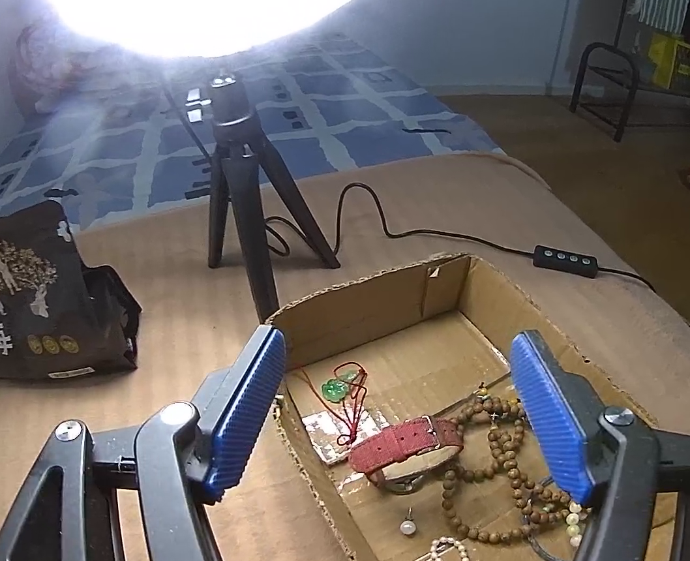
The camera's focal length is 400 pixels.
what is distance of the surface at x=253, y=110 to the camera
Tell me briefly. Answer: Measured from the camera, the surface at x=253, y=110 is 23.7 centimeters away.
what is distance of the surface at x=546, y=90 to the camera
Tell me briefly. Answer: Measured from the camera, the surface at x=546, y=90 is 170.2 centimeters away.
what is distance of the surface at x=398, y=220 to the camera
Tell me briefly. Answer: Measured from the camera, the surface at x=398, y=220 is 42.0 centimeters away.
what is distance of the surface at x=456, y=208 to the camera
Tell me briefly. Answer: Measured from the camera, the surface at x=456, y=208 is 43.8 centimeters away.
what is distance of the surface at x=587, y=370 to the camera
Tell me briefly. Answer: Measured from the camera, the surface at x=587, y=370 is 21.5 centimeters away.
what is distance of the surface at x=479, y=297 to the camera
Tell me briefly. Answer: Measured from the camera, the surface at x=479, y=297 is 29.6 centimeters away.
